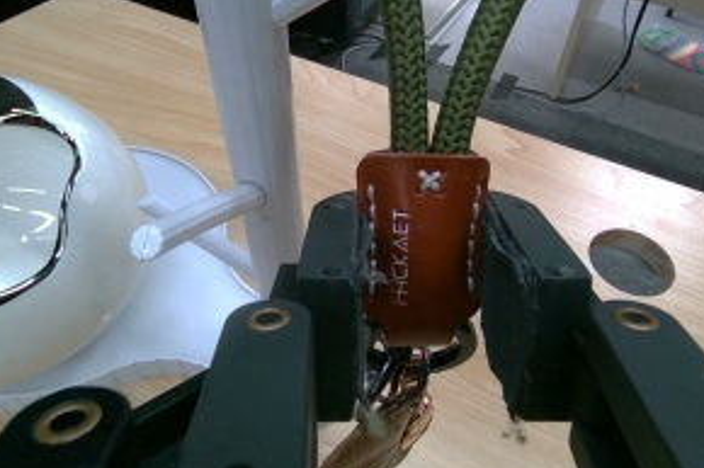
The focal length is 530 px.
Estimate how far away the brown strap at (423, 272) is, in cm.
9.1
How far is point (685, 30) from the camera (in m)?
1.748
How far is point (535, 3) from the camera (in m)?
1.825
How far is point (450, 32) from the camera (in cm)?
165.5
